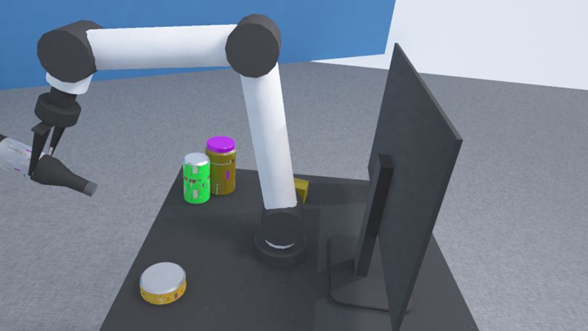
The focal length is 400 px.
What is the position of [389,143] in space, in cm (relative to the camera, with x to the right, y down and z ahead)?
(19.6, -4.5, 82.6)

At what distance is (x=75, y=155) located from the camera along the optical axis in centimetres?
260.7

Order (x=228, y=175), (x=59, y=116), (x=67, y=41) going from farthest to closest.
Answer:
(x=228, y=175) → (x=59, y=116) → (x=67, y=41)

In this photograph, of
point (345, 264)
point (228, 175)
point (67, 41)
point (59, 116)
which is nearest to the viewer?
point (67, 41)

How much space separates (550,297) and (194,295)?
1.834m

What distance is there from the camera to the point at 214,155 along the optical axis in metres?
1.041

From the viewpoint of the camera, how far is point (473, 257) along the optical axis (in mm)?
2115

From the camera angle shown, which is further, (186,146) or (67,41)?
(186,146)

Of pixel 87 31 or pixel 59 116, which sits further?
pixel 59 116

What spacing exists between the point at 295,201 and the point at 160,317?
342 millimetres

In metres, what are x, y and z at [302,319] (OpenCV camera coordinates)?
(0.016, 0.293, 0.768)

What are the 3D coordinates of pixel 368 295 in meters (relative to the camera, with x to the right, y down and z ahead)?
(0.152, 0.266, 0.825)

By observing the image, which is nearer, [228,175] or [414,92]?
[414,92]

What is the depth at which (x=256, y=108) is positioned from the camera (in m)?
0.734

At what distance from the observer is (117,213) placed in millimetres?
2131

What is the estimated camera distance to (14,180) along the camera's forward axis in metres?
2.295

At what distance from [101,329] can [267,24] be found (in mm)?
599

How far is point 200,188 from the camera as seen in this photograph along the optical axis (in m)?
1.035

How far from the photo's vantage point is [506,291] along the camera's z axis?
1916mm

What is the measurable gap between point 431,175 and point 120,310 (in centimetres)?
60.1

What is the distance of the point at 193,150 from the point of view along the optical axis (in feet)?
9.300

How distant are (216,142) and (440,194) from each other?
2.262ft
